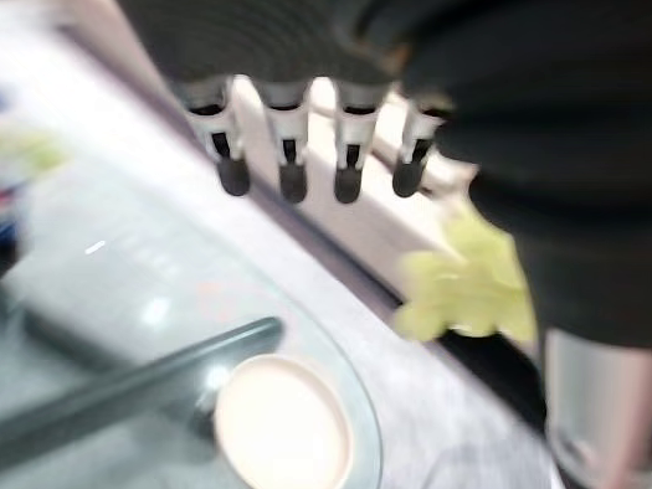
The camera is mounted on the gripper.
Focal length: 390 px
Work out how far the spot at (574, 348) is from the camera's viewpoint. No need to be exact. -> 10 cm
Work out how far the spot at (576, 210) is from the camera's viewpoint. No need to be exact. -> 7 cm
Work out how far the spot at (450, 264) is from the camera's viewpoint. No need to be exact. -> 21 cm
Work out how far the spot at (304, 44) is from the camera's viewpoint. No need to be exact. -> 8 cm
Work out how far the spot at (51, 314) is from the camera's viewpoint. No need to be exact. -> 45 cm
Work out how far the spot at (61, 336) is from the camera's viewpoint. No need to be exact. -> 43 cm
